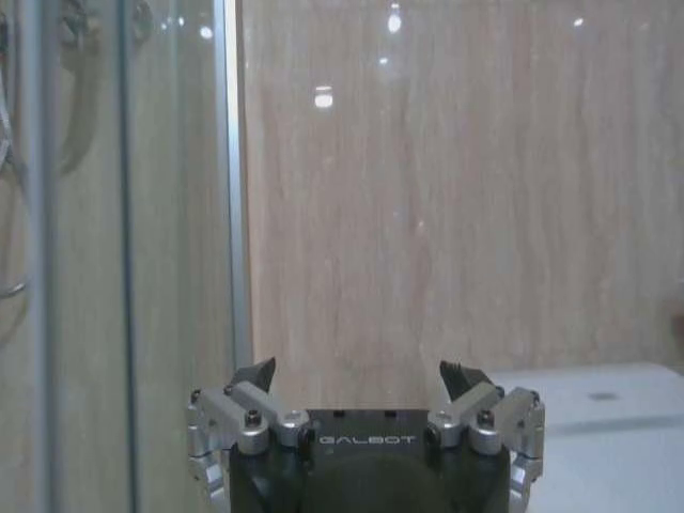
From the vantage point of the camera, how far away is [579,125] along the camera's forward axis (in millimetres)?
775

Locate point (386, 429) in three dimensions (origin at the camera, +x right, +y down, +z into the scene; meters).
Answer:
(0.015, 0.044, 0.123)

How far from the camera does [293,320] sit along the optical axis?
724 mm

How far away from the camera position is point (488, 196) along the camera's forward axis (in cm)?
75.9

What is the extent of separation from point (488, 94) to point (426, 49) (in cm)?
15.8

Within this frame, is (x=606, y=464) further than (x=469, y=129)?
No

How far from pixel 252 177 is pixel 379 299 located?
333 mm

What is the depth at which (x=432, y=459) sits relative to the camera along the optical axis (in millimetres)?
113

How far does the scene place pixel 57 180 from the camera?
2.325ft

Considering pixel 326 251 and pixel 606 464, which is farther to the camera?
pixel 326 251

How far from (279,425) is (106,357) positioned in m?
0.725

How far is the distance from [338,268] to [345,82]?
30.7cm

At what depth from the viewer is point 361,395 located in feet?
2.355

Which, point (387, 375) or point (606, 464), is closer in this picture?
point (606, 464)

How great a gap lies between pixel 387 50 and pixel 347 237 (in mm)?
326

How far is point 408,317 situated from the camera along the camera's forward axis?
736 mm

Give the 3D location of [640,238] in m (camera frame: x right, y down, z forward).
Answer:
(0.658, -0.040, 0.762)

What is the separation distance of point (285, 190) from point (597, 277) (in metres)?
0.697

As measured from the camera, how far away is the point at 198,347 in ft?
1.492

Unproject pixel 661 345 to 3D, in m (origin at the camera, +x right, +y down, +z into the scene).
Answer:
(0.689, 0.135, 0.747)

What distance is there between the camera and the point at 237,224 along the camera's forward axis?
0.689m
